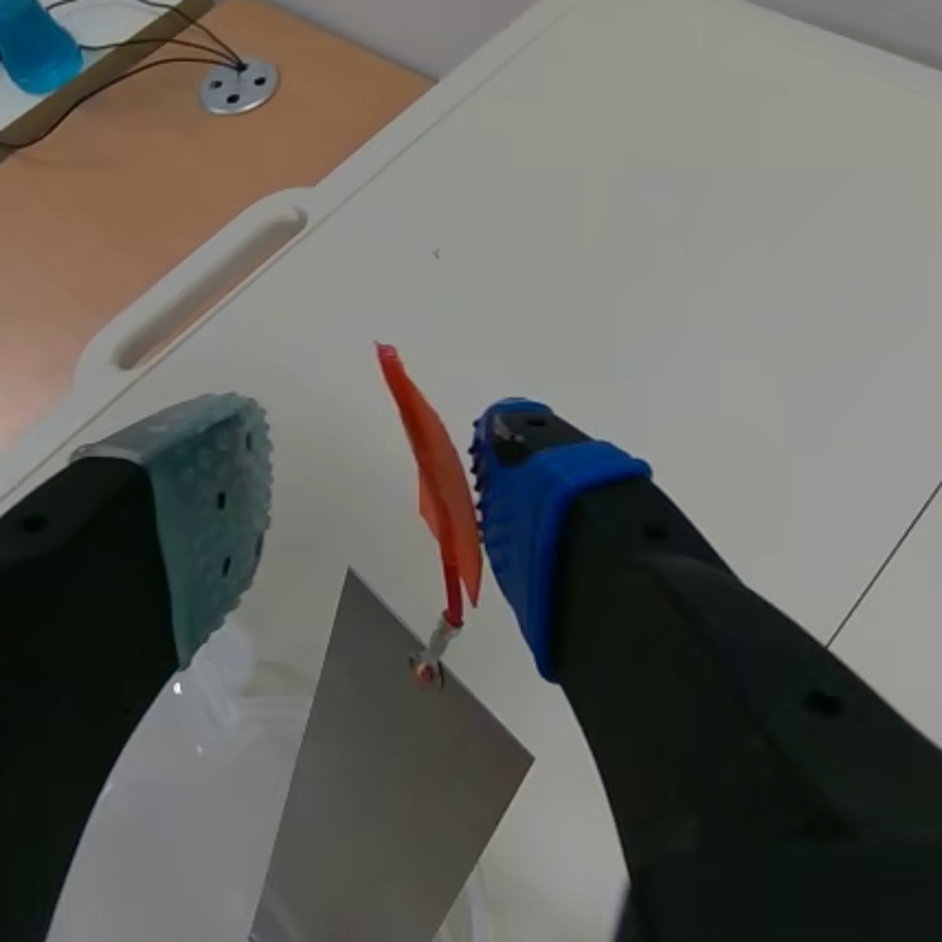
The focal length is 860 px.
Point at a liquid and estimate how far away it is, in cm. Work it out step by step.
Location: (40, 53)
Endpoints: (0, 52), (57, 23)
Span in pixels = √((57 − 0)² + (52 − 23)²) = 64 px
Real span ≈ 5.9 cm
Depth = focal length × real span / span in pixels = 860 × 5.9 / 64 = 79.3 cm
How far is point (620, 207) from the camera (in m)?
0.36
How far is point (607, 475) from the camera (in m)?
0.09
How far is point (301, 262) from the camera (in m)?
0.36
